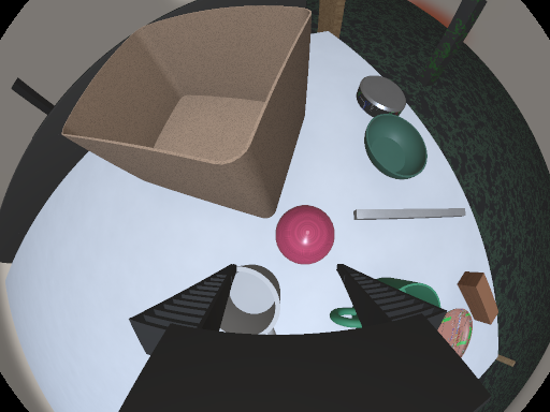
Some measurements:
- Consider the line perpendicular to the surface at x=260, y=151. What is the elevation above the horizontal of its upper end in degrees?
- 0°.
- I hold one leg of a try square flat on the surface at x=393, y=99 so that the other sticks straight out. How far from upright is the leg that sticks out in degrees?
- 0°.
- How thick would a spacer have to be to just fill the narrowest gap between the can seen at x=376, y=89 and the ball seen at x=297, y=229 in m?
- 0.19 metres.
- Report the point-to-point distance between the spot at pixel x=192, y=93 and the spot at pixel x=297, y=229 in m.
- 0.32 metres.
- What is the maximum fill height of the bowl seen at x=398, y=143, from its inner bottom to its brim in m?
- 0.04 metres.
